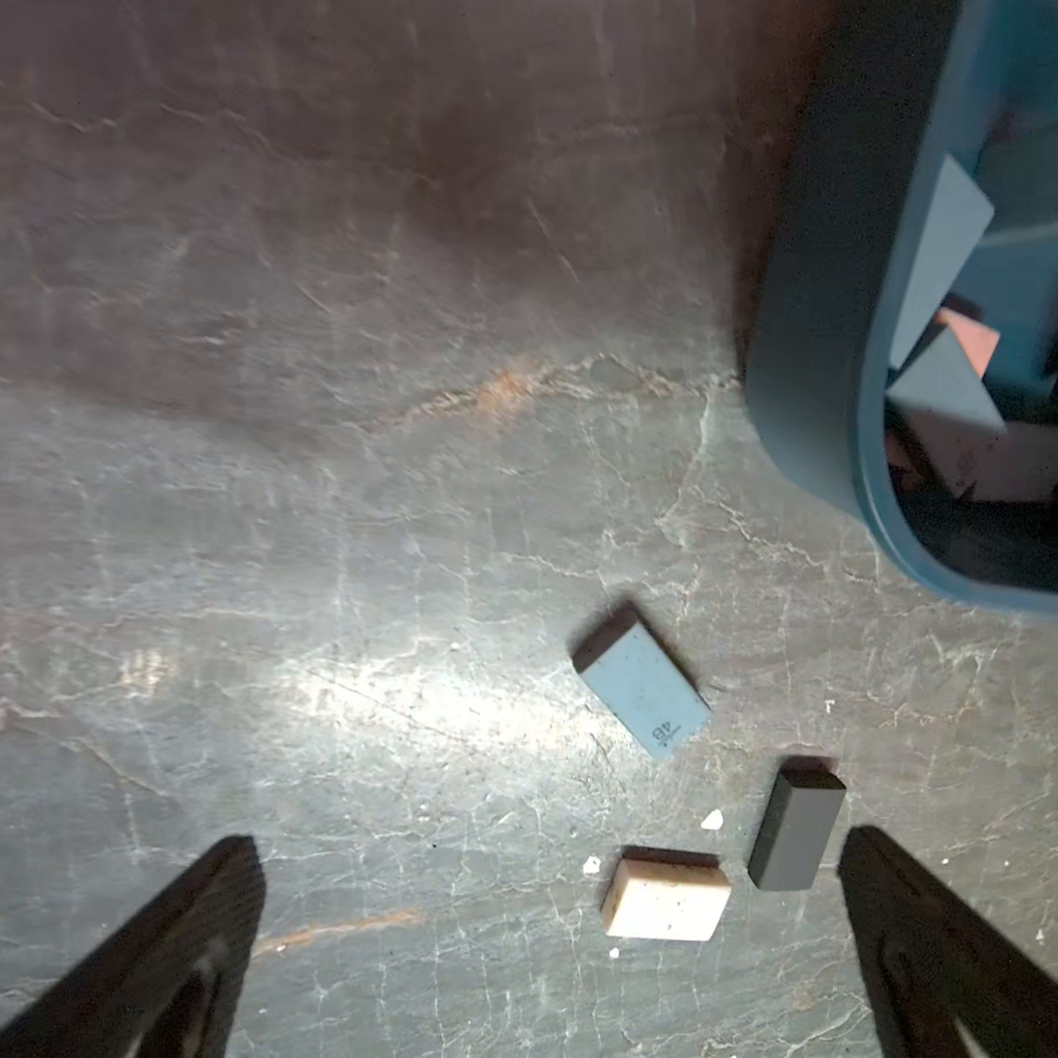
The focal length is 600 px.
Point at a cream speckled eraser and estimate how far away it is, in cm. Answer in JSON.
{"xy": [666, 895], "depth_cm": 21.6}
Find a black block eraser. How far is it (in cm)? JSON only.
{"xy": [797, 828], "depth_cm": 22.3}
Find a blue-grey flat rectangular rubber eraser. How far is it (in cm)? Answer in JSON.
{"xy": [644, 683], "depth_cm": 18.8}
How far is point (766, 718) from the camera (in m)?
0.217
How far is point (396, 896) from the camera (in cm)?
20.0
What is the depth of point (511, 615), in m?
0.182
